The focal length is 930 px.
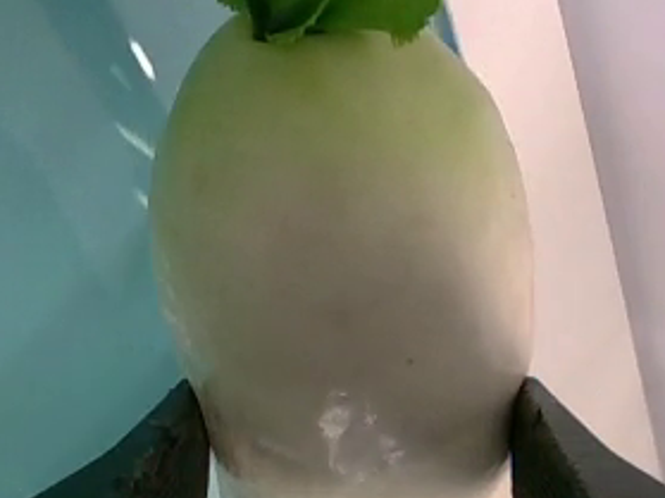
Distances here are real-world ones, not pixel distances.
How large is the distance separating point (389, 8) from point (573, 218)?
367 millimetres

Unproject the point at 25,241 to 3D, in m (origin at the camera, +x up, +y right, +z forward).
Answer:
(0.002, -0.080, 0.247)

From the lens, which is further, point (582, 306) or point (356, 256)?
point (582, 306)

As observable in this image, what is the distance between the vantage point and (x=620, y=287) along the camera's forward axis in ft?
1.748

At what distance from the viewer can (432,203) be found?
12.0 cm

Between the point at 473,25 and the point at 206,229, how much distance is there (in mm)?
265

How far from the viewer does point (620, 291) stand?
0.535 meters

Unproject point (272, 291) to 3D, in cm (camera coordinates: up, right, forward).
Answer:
(-0.6, -0.8, 12.1)

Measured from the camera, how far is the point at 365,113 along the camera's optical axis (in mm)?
118

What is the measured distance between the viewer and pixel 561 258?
465 mm

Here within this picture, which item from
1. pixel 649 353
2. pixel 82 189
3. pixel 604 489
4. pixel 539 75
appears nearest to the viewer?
pixel 604 489

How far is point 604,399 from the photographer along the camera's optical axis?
561 millimetres

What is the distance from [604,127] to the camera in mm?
443

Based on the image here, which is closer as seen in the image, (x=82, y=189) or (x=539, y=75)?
(x=82, y=189)

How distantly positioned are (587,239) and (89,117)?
1.006 feet

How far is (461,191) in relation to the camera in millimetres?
122

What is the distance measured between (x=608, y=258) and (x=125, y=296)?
0.319 meters

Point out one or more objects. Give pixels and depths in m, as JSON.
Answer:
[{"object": "radish", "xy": [346, 356], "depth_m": 0.125}]
